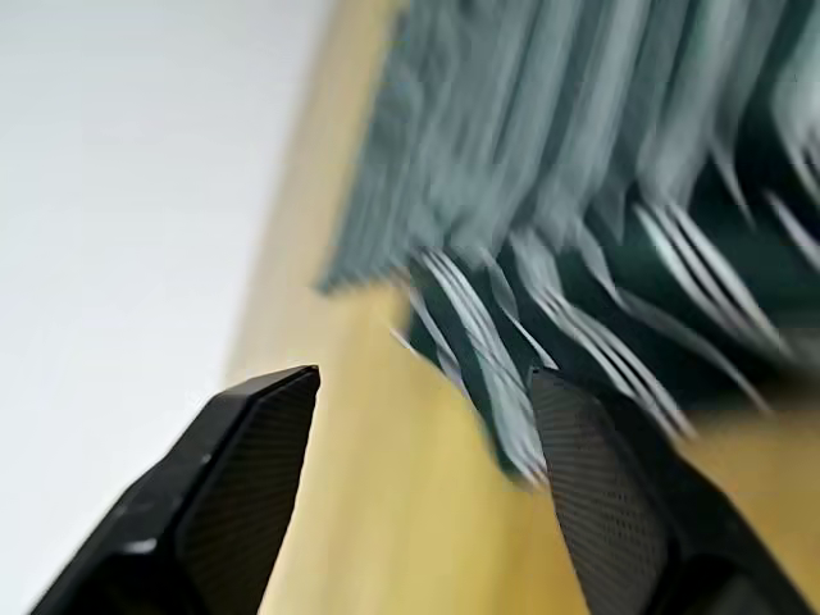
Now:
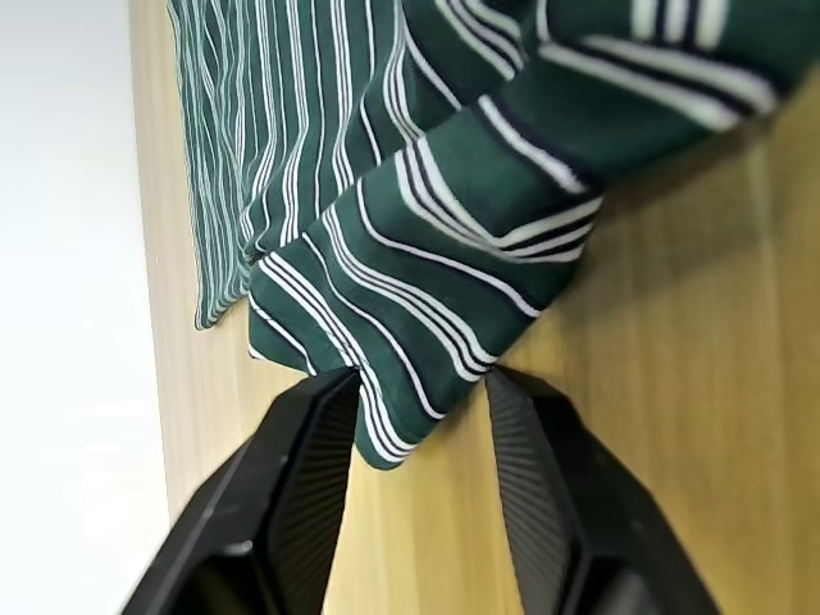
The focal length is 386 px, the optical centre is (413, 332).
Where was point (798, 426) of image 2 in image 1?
out of view
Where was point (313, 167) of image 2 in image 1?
[517, 184]
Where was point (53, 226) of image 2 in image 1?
[209, 158]
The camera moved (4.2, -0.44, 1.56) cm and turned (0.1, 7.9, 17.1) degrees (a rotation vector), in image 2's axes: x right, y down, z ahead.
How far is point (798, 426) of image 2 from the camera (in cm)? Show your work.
Same point in image 1: out of view, so can't triangulate
Depth by eye ≈ 6.4 cm
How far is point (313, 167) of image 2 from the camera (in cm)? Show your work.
Same point in image 1: (517, 184)
Lens distortion: small
Corrected for the turn = (517, 184) rotated by (-0.1, -7.9, -17.1) degrees = (416, 172)
Shift in x = 416 − 313 = 103 px
Pixels from centre = 416 − 413 = 3 px
Depth = (focal length × move right − pixels from centre × move ahead) ÷ shift = (386 × 4.2 − 3 × 1.56) ÷ 103 = (1621.2 − 4.68) ÷ 103 = 1616.52 ÷ 103 = 15.7 cm
